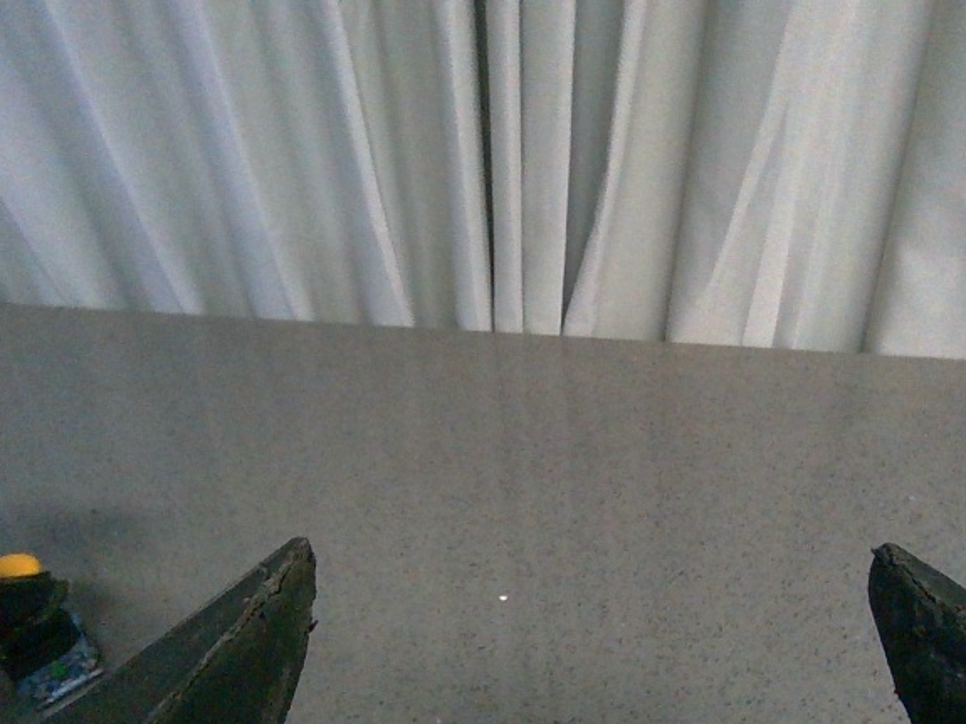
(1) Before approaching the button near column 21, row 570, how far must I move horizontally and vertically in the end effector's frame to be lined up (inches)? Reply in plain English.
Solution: To line the gripper up with the button near column 21, row 570 in its own frame, it should move 10.4 in left and 6.4 in down.
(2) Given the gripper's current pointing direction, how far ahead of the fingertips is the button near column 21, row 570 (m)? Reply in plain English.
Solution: Counting only the direction the gripper points, the button near column 21, row 570 is ahead of the jaw tips by 0.167 m.
